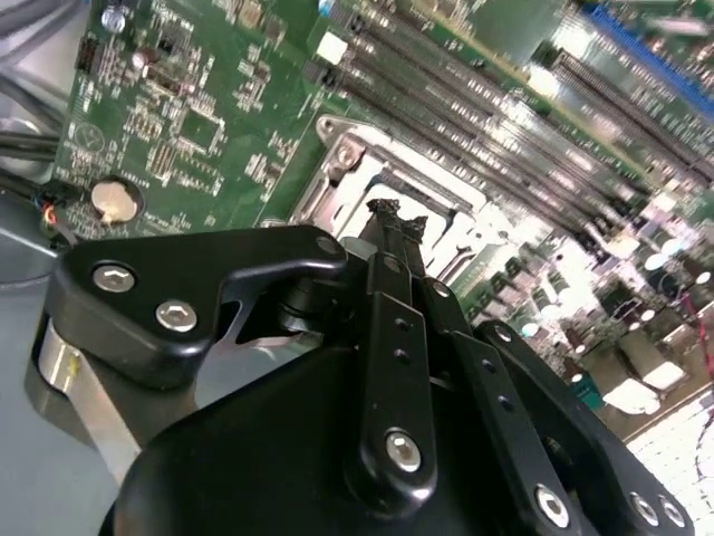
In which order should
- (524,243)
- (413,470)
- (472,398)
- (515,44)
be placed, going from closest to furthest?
(413,470), (472,398), (515,44), (524,243)

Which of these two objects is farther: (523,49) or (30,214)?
(30,214)

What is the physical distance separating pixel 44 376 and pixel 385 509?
64 mm

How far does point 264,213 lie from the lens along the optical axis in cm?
20.5

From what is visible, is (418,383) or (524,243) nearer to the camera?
(418,383)

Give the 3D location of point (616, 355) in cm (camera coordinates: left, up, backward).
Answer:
(-13.7, -4.7, -23.0)

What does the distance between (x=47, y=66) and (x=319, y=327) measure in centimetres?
17.6

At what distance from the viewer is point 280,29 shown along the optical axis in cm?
16.3

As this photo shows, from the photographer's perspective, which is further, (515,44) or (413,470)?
(515,44)

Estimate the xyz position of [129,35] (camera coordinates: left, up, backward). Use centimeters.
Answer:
(8.6, 8.8, -16.6)

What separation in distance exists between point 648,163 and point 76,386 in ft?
0.701

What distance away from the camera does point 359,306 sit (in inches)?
4.04

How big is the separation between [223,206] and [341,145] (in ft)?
0.206

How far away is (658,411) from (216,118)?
0.828 ft

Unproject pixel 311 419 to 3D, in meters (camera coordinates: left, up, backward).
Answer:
(0.007, -0.024, -0.070)

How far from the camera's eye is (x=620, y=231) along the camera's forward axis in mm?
188

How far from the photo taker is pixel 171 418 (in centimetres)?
6.8

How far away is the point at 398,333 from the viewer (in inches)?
3.51

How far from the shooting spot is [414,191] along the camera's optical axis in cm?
19.3

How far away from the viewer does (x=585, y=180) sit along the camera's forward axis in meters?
0.188

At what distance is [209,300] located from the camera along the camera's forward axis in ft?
0.256

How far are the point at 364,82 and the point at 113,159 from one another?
115 millimetres

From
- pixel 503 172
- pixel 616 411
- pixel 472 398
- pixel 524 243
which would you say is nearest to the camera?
pixel 472 398
